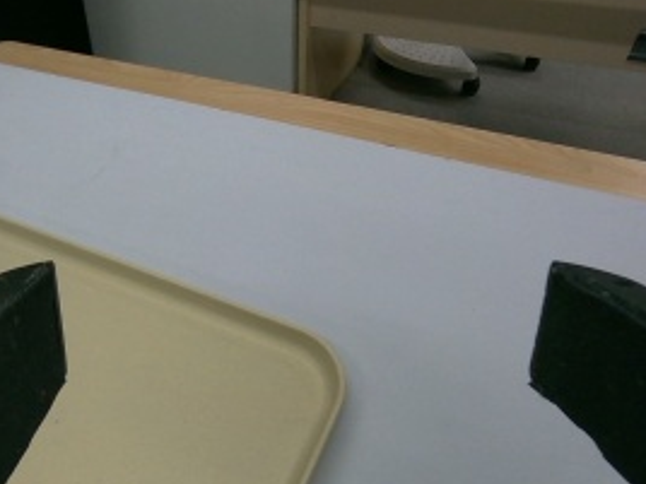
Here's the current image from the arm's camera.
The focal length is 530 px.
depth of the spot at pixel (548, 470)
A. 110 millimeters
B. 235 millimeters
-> B.
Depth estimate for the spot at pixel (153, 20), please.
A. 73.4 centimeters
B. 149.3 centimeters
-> B.
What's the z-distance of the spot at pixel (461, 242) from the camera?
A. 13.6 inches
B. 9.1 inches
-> A.
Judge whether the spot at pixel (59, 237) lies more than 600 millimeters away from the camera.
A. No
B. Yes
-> A.
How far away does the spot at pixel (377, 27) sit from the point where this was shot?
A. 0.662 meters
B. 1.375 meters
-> B.
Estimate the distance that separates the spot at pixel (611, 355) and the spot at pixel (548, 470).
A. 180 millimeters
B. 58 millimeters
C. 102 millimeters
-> A.
